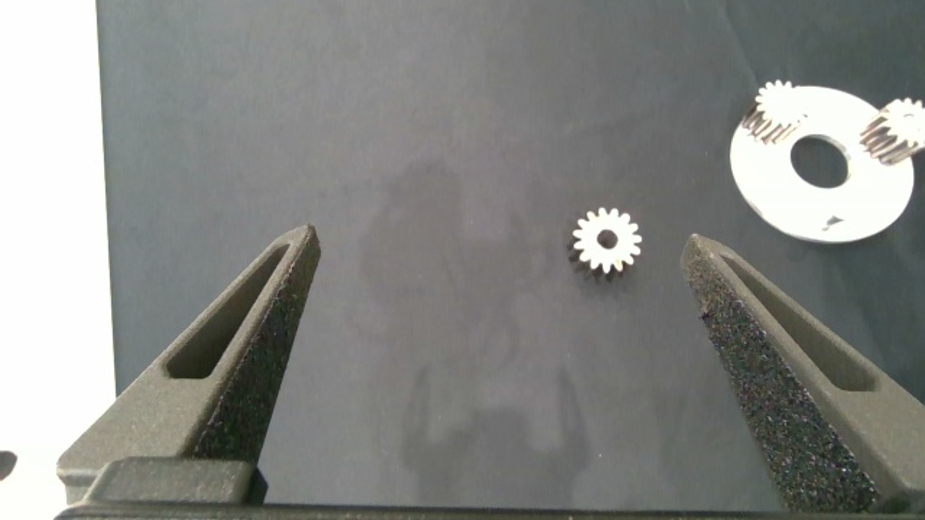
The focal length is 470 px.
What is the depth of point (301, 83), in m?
0.43
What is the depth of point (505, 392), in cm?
35.0
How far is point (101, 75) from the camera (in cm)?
44.2
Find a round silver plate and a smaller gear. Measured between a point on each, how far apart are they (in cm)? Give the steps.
Round silver plate: at (843, 214), depth ~ 36.7 cm
Smaller gear: at (604, 246), depth ~ 36.3 cm
Offset across the image ~ 19.3 cm
Depth offset = 36.7 - 36.3 = 0.4 cm
Distance = sqrt(offset across the image**2 + depth offset**2) = sqrt(19.3**2 + 0.4**2) = 19.3 cm
